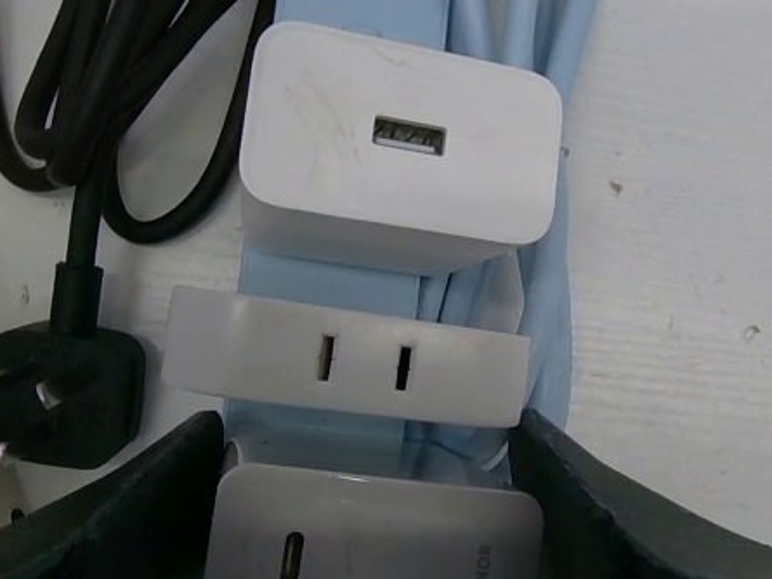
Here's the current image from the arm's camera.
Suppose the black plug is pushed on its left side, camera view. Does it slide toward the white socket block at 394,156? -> yes
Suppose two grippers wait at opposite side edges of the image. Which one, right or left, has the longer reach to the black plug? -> right
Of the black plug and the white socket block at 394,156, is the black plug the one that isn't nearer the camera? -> yes
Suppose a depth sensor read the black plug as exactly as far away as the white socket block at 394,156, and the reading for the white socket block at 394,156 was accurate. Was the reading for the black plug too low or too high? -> too low
